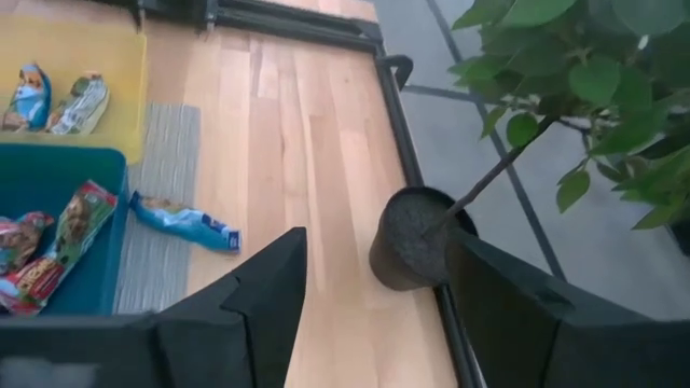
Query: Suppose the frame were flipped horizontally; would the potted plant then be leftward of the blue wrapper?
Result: yes
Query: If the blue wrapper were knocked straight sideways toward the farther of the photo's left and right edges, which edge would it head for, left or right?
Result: right
